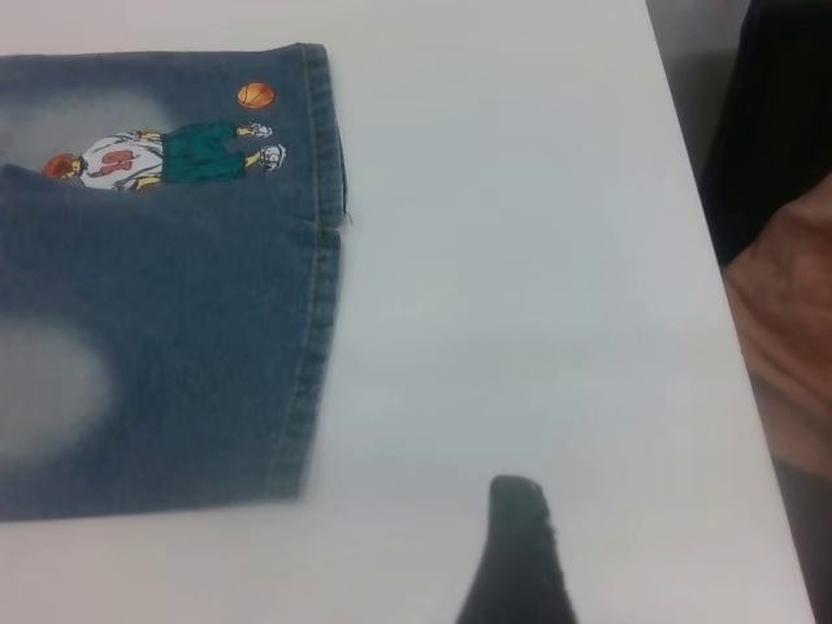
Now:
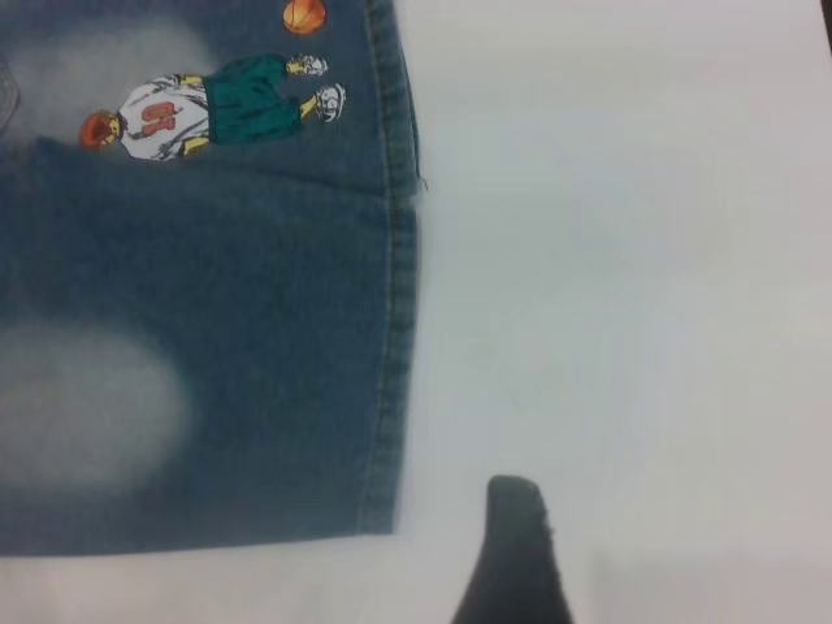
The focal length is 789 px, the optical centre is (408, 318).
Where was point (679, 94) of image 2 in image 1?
[564, 163]
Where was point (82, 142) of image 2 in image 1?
[45, 175]
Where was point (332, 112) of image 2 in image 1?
[273, 164]
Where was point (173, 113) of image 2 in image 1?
[131, 158]
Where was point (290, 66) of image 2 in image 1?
[240, 130]
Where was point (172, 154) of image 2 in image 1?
[125, 188]
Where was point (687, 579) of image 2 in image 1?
[574, 541]
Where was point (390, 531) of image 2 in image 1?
[297, 493]
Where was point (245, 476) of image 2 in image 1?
[160, 449]
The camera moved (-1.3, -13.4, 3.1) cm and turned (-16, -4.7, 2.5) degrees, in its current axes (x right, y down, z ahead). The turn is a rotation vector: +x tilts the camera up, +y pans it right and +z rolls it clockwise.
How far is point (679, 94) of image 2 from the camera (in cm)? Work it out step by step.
In image 1: (564, 163)
Lens distortion: small
With the camera's turn undone = (564, 163) rotated by (16, 4.7, -2.5) degrees = (640, -102)
Shift in y = -102 - 94 = -196 px
Pixels from centre = -102 - 318 = -420 px
Depth = (focal length · move down - pixels from centre · move ahead) / shift = (789 · (-13.4) - (-420) · 3.1) / (-196) = (-10572.6 - (-1302)) / (-196) = -9270.6 / (-196) = 47.3 cm
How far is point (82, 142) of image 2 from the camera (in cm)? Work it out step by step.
In image 1: (45, 175)
Lens distortion: small
With the camera's turn undone = (45, 175) rotated by (16, 4.7, -2.5) degrees = (81, -45)
Shift in y = -45 - 142 = -187 px
Pixels from centre = -45 - 318 = -363 px
Depth = (focal length · move down - pixels from centre · move ahead) / shift = (789 · (-13.4) - (-363) · 3.1) / (-187) = (-10572.6 - (-1125.3)) / (-187) = -9447.3 / (-187) = 50.5 cm
